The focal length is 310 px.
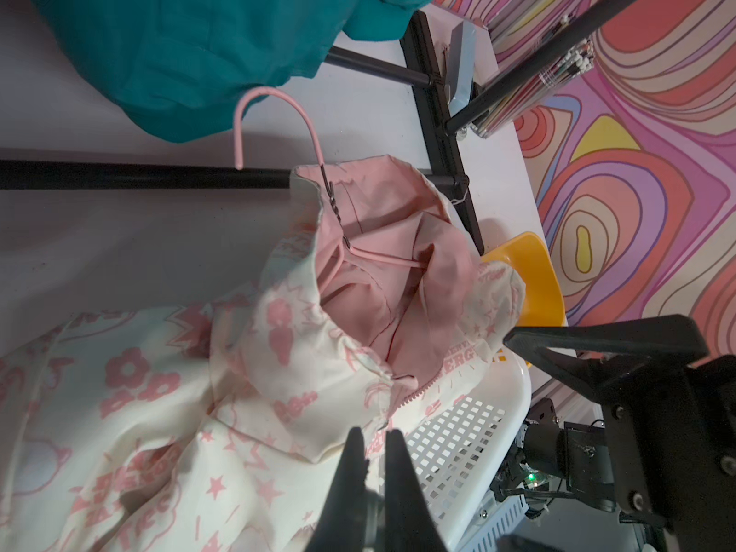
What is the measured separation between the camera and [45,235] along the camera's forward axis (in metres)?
0.233

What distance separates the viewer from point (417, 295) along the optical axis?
0.866 ft

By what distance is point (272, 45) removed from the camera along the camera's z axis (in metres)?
0.162

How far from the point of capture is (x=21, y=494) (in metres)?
0.117

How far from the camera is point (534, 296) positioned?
22.00 inches

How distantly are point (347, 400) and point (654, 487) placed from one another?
0.153m

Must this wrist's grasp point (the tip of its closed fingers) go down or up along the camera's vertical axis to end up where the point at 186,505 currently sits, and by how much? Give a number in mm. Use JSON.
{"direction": "down", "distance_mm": 46}

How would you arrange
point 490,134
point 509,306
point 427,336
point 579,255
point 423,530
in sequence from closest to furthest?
point 423,530
point 427,336
point 509,306
point 490,134
point 579,255

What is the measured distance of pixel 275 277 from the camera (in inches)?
5.38

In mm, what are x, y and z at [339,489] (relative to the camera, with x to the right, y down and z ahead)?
(-6, 45, 70)

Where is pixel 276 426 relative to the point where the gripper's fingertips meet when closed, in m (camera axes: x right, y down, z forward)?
(-0.044, 0.018, 0.053)

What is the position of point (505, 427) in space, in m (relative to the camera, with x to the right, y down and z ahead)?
(0.150, 0.154, 0.338)

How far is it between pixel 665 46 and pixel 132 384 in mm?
827

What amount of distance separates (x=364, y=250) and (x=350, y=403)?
0.129 m

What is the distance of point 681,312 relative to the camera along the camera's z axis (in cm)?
54.9

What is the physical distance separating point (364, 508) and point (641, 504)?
0.542 ft

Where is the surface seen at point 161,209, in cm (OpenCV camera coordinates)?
(-18.6, -5.6, 27.8)

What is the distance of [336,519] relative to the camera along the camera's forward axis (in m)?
0.063

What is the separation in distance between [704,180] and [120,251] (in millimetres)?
806

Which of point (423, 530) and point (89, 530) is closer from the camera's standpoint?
point (423, 530)

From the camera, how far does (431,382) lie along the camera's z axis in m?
0.252

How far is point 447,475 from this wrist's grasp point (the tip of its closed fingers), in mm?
274

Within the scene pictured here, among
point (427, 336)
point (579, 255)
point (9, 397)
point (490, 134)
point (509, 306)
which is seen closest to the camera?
point (9, 397)

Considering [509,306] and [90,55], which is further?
[509,306]

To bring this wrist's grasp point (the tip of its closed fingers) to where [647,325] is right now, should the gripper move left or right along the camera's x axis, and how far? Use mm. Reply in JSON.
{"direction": "right", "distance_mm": 136}

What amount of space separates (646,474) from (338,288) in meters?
0.198

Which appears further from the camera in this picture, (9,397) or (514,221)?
(514,221)
